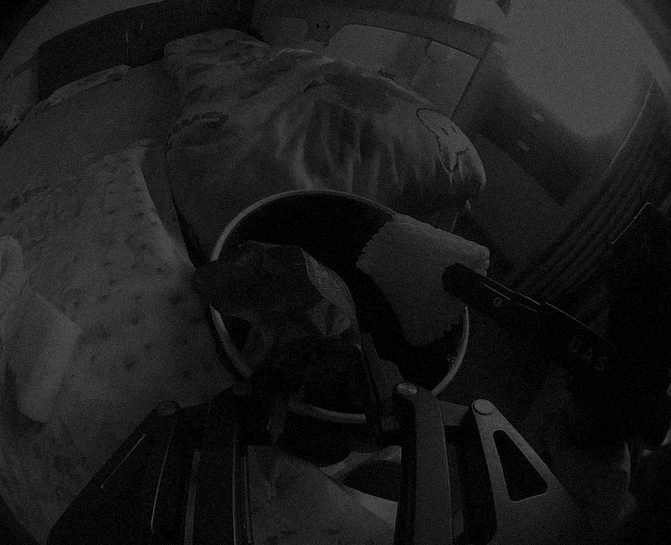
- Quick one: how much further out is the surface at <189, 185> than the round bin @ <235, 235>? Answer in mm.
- approximately 60 millimeters
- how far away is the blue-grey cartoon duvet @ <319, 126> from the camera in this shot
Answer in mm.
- approximately 299 millimeters
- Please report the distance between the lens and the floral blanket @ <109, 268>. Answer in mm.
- approximately 151 millimeters
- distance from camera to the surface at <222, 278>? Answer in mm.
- approximately 84 millimeters
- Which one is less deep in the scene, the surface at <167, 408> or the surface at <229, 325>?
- the surface at <167, 408>
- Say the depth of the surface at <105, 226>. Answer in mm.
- approximately 172 millimeters
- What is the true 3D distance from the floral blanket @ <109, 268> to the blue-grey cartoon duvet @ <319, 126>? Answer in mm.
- approximately 289 millimeters
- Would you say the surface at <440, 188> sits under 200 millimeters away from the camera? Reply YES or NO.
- NO
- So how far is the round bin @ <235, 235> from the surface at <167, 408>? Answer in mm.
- approximately 141 millimeters
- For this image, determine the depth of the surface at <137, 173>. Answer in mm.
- approximately 222 millimeters
